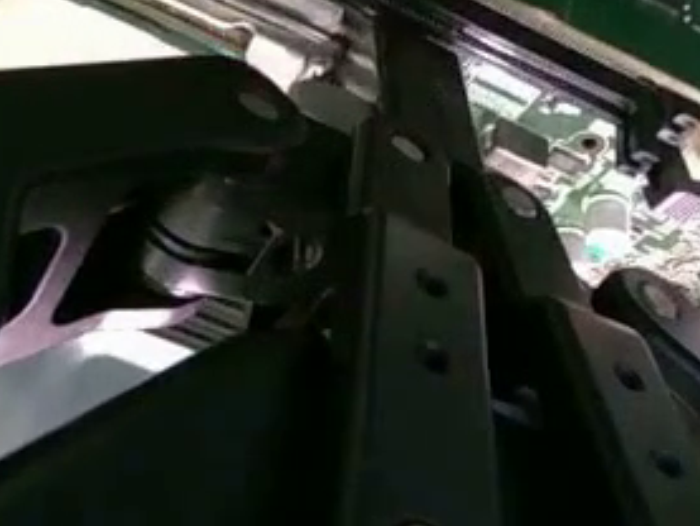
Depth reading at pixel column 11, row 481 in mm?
67 millimeters
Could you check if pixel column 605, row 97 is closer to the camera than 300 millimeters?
Yes
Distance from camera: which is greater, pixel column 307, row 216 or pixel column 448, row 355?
Pixel column 307, row 216
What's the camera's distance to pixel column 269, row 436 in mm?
81 millimeters
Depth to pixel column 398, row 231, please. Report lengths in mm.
99 millimeters
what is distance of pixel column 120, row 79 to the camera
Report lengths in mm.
104 millimeters
